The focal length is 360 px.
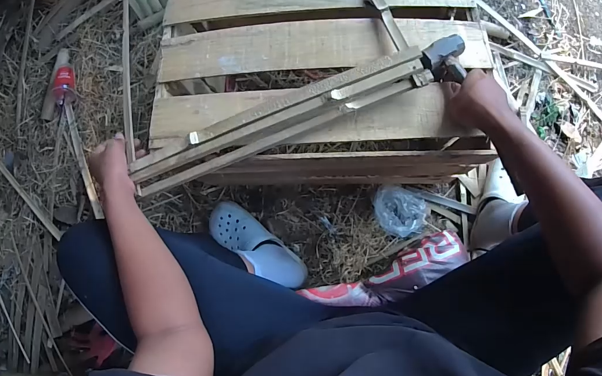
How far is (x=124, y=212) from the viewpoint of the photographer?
472 millimetres

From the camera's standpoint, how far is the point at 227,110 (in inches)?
22.20

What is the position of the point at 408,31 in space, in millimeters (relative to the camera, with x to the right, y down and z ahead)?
(189, -267, 555)

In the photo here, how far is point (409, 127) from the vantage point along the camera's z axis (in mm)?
535

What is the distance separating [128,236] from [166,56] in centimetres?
33.8

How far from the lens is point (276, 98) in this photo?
0.543 m

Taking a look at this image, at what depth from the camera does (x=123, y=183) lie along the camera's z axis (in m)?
0.507

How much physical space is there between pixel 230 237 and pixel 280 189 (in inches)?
7.16

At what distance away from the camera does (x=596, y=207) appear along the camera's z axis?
29.2 cm

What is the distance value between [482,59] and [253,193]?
616 millimetres

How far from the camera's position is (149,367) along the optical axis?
1.126 ft

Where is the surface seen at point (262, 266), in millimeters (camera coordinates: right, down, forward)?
(-81, 168, 750)

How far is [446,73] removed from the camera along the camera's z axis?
50.3 centimetres

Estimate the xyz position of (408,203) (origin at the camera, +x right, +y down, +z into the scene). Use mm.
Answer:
(251, 39, 810)

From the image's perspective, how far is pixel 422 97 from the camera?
0.531 m

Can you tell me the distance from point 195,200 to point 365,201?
441mm
